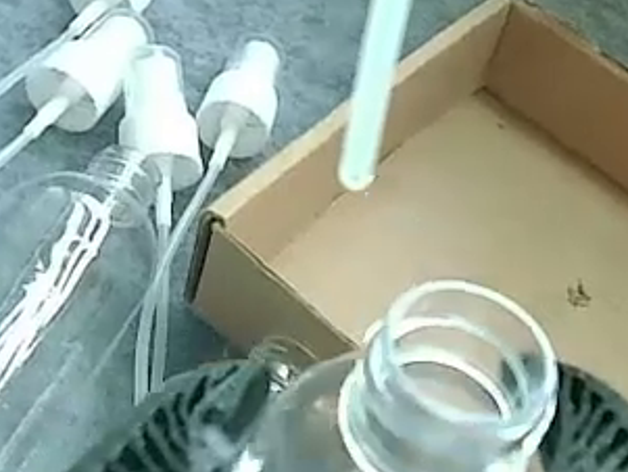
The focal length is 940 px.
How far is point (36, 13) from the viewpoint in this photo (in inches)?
12.49

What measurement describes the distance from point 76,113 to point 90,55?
0.02 metres

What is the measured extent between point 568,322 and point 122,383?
0.440ft

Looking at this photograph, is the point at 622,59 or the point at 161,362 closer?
the point at 161,362

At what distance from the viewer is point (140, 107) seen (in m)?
0.28

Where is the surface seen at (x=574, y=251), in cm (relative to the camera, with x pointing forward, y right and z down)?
(30.6, 8.7, 0.5)

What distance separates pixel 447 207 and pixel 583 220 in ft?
0.17

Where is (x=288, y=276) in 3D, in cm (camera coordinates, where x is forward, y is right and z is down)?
(27.4, -0.7, 1.2)

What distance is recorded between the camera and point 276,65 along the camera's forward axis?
1.015 ft

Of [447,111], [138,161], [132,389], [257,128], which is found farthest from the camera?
[447,111]

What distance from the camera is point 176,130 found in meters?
0.27

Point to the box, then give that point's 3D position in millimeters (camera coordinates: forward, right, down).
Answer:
(608, 234), at (314, 101, 0)

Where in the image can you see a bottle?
(451, 391)

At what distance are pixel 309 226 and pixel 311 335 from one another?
0.213 feet

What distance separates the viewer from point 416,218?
11.75 inches

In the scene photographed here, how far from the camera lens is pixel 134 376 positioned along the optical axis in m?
0.24

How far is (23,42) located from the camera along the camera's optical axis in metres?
0.31

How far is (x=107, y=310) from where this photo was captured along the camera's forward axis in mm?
251

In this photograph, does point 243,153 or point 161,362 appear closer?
point 161,362
